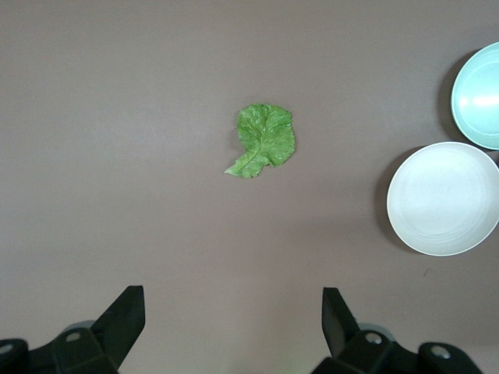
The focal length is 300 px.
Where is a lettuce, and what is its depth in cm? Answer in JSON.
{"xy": [266, 134], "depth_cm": 59.8}
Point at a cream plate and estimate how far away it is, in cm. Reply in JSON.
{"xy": [442, 202], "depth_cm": 60.1}
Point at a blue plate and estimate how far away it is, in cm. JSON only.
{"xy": [475, 89], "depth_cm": 57.1}
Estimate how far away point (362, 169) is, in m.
0.61
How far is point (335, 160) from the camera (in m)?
0.61
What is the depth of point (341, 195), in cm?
61.9
